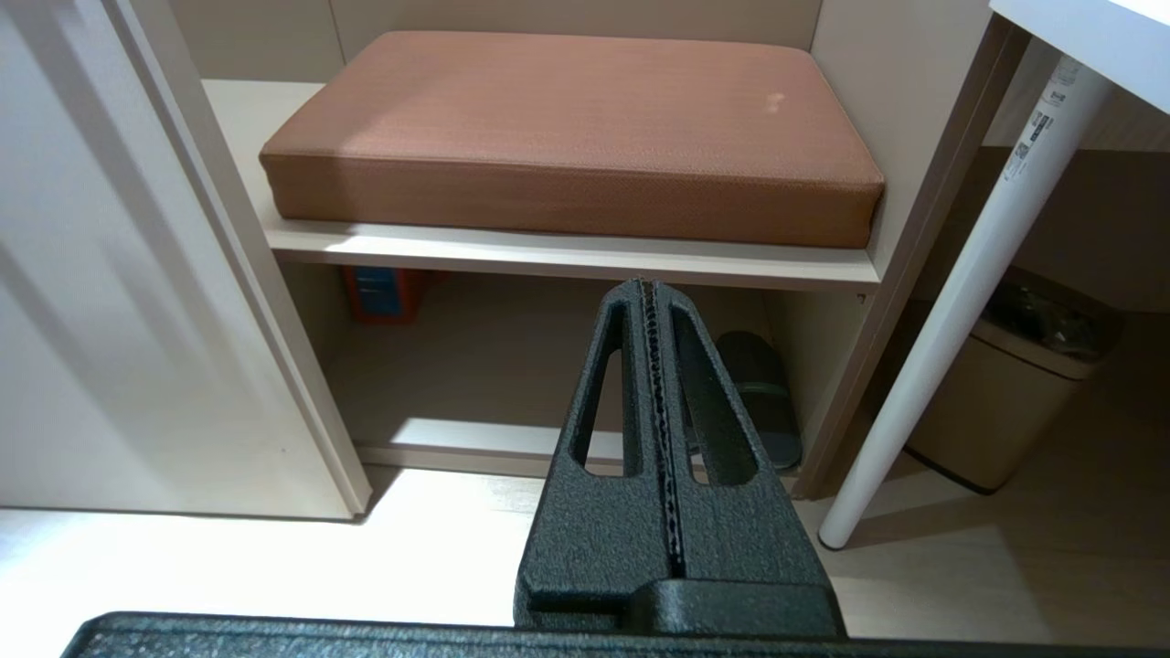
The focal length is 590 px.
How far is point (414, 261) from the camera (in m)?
0.658
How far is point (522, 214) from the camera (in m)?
0.665
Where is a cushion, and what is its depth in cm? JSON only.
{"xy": [576, 129], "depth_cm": 67.4}
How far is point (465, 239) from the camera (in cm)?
66.9
